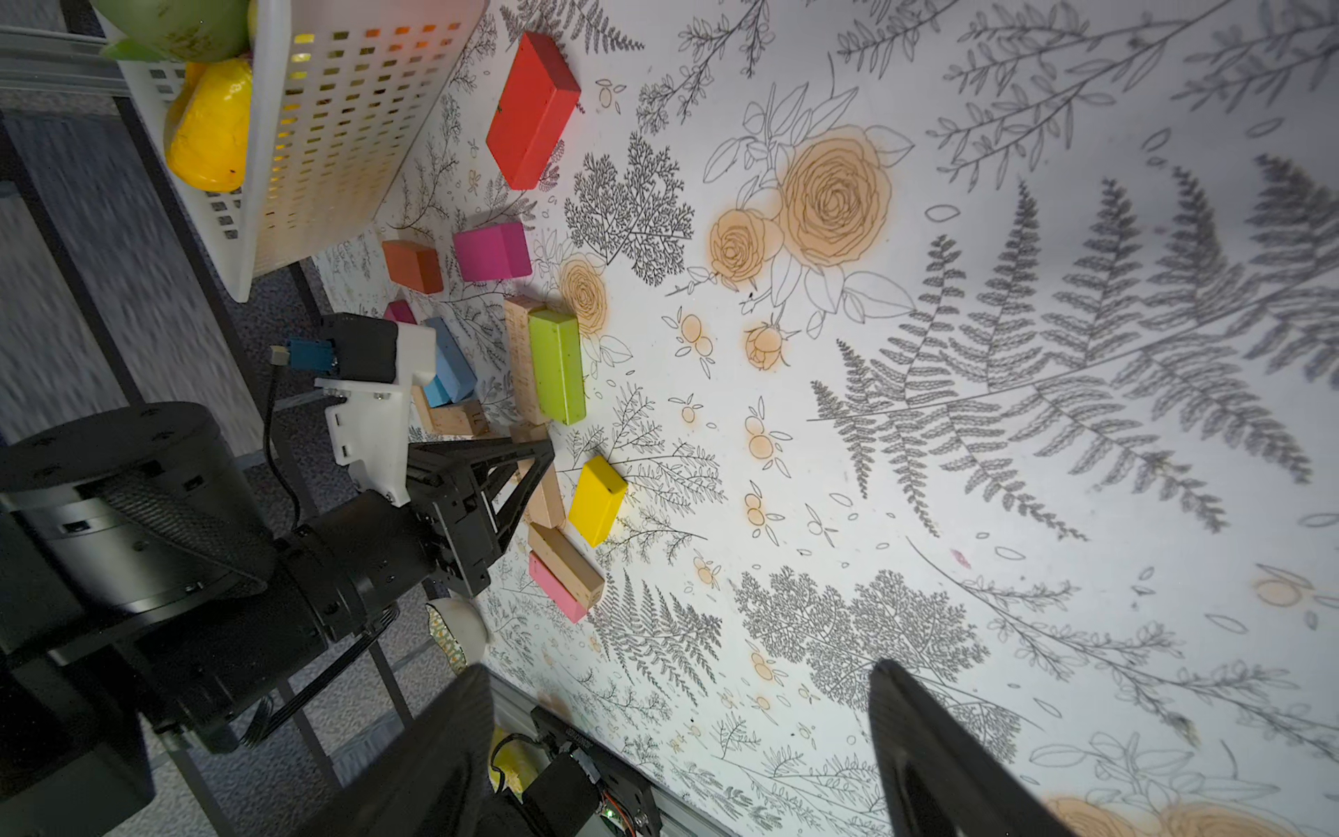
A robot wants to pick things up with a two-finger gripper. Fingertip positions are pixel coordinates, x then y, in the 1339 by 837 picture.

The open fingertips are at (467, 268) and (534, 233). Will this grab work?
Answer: Yes

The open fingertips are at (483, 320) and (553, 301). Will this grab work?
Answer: No

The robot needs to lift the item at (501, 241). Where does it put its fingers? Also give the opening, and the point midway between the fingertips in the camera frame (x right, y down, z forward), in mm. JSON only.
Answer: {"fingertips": [[487, 209], [506, 295]], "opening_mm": 49, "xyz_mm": [-113, -100, 298]}

